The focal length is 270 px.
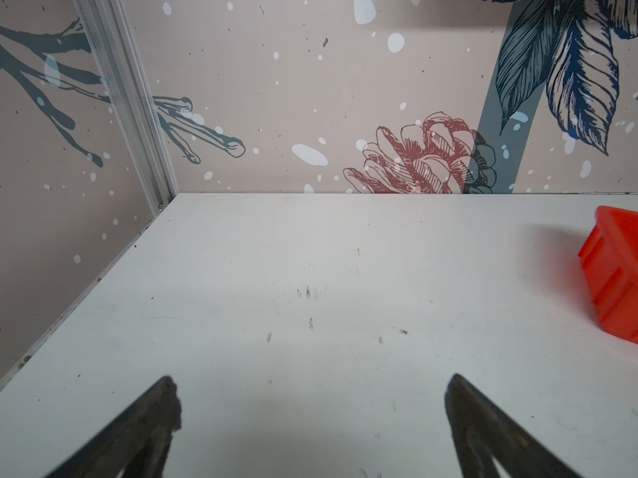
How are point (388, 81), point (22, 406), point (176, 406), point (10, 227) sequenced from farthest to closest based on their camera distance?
point (388, 81) → point (10, 227) → point (22, 406) → point (176, 406)

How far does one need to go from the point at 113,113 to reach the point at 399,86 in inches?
17.15

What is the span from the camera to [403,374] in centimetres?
21.8

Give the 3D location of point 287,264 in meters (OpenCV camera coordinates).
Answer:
(-0.038, 0.028, 0.318)

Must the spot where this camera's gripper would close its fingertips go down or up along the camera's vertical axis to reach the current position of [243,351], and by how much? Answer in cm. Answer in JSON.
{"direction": "down", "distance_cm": 4.1}

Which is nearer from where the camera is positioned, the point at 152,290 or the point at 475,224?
the point at 152,290

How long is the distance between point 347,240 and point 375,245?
0.117 feet

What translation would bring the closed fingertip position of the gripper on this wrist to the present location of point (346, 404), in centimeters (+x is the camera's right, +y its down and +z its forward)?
(2.5, 6.4, 10.4)

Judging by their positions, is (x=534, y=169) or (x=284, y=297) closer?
(x=284, y=297)

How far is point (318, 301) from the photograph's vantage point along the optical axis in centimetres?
27.5

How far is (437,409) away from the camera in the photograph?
0.651ft

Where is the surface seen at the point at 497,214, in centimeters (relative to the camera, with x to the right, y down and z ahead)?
(26.2, -3.4, 40.6)

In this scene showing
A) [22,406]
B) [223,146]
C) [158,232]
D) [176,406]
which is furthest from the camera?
[223,146]

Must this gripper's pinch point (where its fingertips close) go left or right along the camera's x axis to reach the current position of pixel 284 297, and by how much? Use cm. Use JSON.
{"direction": "left", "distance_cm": 3.2}

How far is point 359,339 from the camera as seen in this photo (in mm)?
242

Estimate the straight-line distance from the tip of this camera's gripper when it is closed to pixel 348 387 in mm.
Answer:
130

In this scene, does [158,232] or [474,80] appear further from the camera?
[474,80]

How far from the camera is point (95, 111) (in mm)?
355

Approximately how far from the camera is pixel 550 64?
40.6 centimetres

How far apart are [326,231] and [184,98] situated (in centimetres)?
30.7

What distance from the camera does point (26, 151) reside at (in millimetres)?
271

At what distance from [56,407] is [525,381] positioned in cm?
35.6

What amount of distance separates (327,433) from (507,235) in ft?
1.081

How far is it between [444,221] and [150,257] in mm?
399

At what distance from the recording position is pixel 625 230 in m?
0.299

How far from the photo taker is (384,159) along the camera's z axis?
1.558 ft

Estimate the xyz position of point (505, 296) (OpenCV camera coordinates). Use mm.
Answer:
(189, 55, 283)
